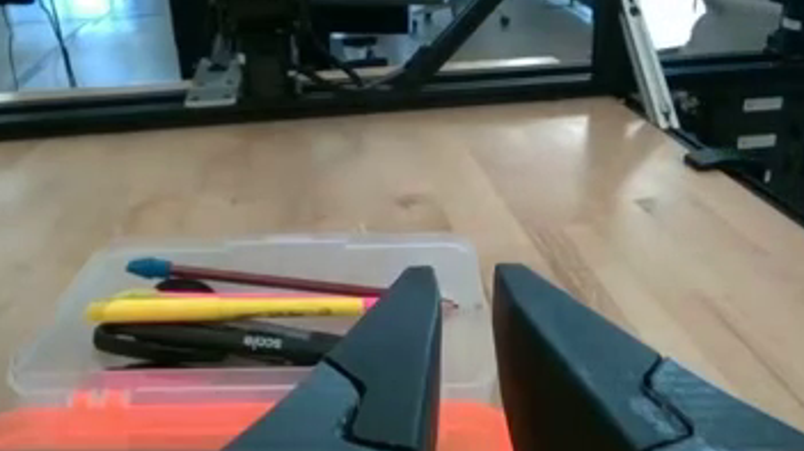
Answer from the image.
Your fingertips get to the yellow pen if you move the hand 14.5 centimeters to the left, 15.0 centimeters down and 23.8 centimeters forward.
